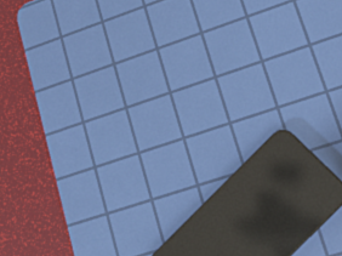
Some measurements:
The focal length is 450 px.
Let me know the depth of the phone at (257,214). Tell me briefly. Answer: Measured from the camera, the phone at (257,214) is 12.9 in away.
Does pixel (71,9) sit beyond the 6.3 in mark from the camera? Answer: yes
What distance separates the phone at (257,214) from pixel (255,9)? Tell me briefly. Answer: The phone at (257,214) and pixel (255,9) are 6.3 in apart.
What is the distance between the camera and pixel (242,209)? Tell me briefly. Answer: In camera coordinates, pixel (242,209) has a depth of 13.1 in.
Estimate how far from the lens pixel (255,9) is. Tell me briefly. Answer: The camera sees pixel (255,9) at a depth of 13.9 in.
